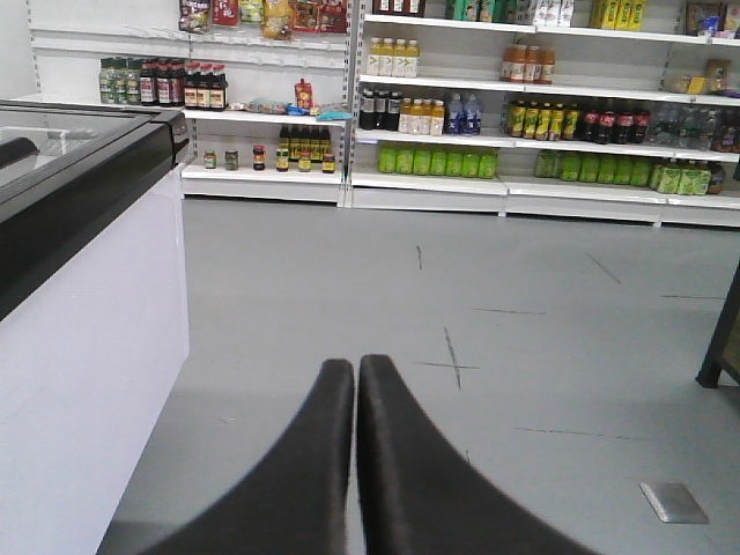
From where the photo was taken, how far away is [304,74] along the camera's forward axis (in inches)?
130.14

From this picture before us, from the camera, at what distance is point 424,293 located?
226.6 cm

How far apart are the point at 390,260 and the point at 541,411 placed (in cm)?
107.9

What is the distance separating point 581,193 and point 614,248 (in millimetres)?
468

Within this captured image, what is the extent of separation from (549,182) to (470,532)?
356.5cm

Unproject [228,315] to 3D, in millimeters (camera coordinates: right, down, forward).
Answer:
(-461, 219, 2028)

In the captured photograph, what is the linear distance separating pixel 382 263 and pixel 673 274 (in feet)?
4.36

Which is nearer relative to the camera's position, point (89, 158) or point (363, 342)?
point (89, 158)

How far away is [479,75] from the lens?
3308mm

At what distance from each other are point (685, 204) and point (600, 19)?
3.662 ft

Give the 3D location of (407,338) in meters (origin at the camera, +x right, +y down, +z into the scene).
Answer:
(0.167, 0.288, 1.938)

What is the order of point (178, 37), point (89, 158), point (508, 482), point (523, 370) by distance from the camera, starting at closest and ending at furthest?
point (89, 158) < point (508, 482) < point (523, 370) < point (178, 37)

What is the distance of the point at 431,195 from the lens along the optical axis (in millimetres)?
3184

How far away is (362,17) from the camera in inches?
117.73

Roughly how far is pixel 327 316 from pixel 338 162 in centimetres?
158.6

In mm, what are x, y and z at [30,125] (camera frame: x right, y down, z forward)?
(-523, -204, 920)

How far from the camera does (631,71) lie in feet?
10.84

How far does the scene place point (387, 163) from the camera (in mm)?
3306

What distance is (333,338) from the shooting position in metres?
1.94

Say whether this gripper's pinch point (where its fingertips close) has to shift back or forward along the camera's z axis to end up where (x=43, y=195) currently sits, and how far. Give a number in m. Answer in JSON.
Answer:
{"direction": "forward", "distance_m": 0.428}

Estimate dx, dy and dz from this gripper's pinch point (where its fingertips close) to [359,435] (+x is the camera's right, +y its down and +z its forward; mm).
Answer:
(0, 5, -9)

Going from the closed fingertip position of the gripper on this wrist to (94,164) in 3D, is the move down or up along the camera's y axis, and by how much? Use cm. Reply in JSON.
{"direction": "up", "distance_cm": 13.4}

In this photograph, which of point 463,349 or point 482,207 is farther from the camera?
point 482,207

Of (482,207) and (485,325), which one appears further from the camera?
(482,207)

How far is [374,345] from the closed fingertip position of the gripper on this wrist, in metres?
1.78

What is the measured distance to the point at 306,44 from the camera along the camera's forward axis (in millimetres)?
3215

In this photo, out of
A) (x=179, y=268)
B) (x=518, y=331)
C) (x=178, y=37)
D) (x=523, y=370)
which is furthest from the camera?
(x=178, y=37)
